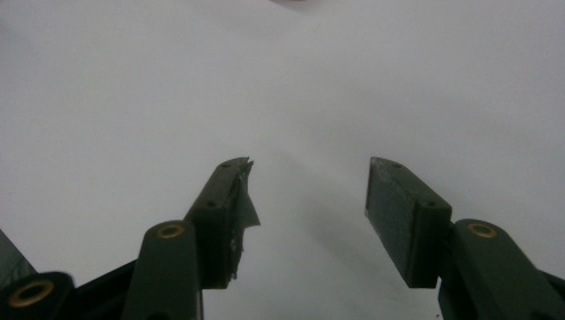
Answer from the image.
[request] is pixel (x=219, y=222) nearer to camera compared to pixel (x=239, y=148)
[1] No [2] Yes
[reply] 2
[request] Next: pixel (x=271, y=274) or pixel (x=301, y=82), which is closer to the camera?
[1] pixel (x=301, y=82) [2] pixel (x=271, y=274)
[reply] 2
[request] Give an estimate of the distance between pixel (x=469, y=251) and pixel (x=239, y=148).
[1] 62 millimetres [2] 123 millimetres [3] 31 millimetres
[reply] 2
